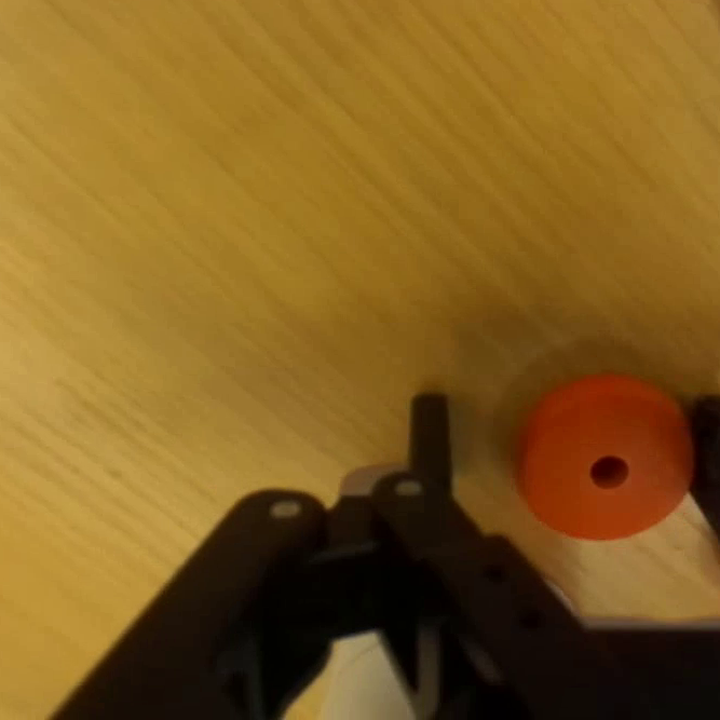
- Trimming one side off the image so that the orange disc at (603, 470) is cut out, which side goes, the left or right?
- right
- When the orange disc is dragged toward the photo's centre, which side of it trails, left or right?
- right
